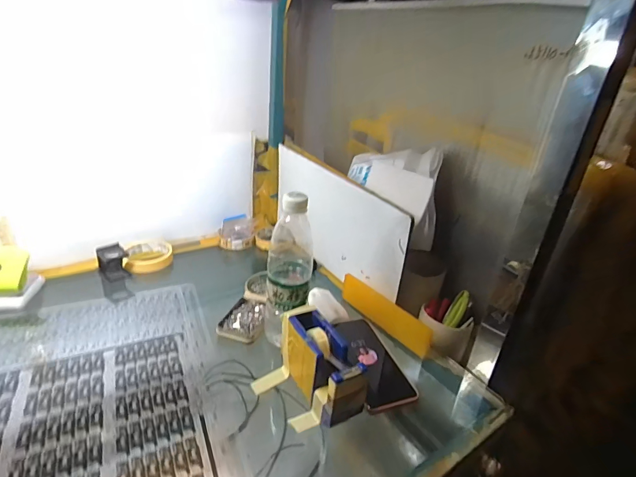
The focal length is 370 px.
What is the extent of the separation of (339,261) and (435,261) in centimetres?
18.1

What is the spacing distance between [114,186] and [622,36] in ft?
2.930

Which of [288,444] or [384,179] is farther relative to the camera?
[384,179]

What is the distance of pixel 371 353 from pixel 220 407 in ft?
0.915

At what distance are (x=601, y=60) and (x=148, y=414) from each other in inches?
23.49

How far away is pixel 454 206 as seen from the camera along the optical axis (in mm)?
635

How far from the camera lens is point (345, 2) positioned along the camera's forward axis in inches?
31.82

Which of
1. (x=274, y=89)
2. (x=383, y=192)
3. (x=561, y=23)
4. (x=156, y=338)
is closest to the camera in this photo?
(x=561, y=23)

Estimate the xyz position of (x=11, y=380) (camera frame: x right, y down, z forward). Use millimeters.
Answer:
(-372, 172, 468)

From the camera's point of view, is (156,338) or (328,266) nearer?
(156,338)

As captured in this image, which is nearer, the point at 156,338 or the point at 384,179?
the point at 156,338

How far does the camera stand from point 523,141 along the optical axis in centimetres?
49.4

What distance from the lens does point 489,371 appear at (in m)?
0.515

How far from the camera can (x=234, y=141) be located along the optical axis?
87.3 centimetres

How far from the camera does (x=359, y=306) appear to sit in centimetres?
64.6

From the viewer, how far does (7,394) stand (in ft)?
1.477

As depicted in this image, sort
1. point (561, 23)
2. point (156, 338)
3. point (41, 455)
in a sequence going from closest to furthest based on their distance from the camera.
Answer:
point (41, 455) < point (561, 23) < point (156, 338)

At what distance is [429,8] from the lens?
24.62 inches

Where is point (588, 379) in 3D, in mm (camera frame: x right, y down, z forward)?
(756, 394, 1020)

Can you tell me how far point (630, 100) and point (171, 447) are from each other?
0.644 metres

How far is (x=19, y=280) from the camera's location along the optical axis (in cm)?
58.7

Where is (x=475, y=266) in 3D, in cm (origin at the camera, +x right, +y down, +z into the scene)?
(25.8, 4.6, 60.1)
